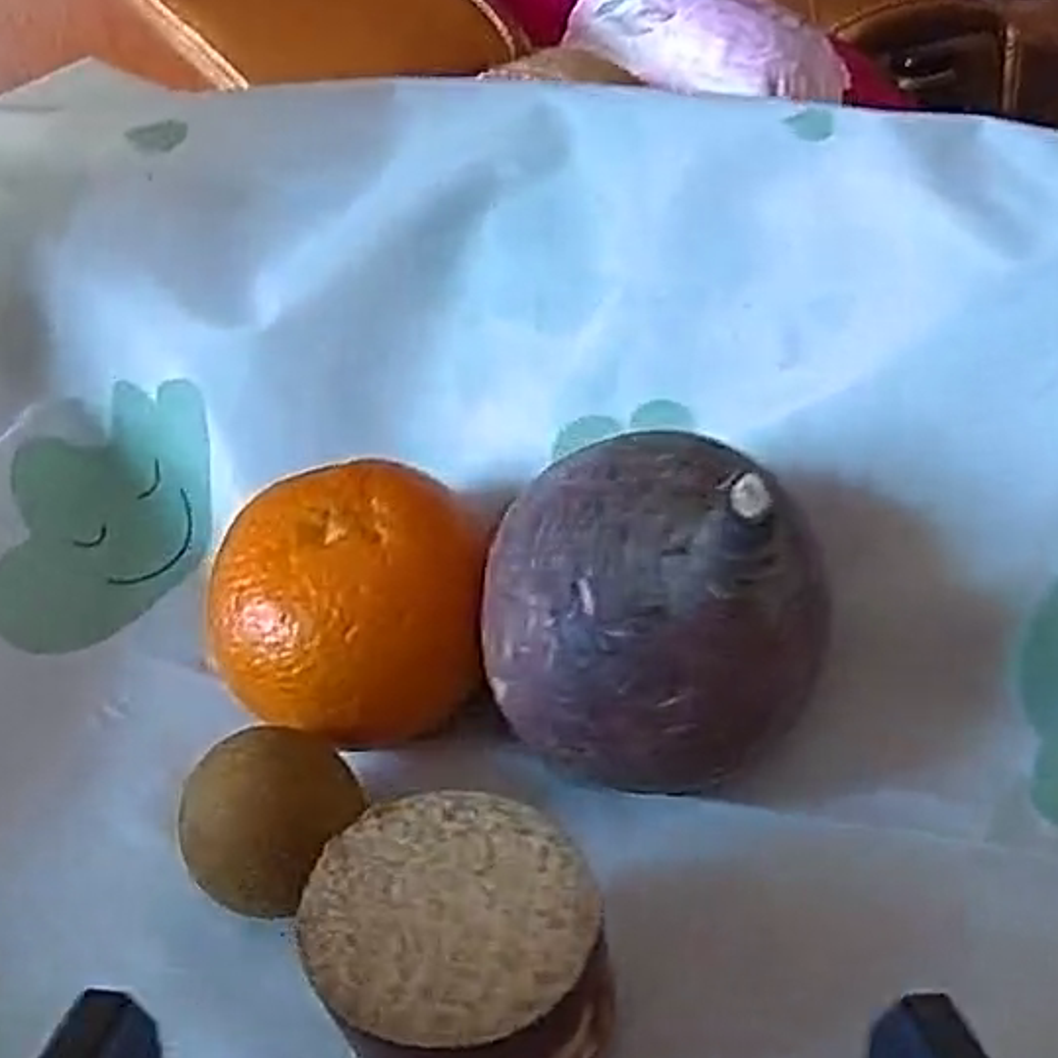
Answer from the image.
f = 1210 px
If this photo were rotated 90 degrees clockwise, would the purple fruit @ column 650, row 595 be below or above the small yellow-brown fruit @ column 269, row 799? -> below
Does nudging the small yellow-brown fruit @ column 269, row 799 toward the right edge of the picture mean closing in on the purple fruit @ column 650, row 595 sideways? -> yes
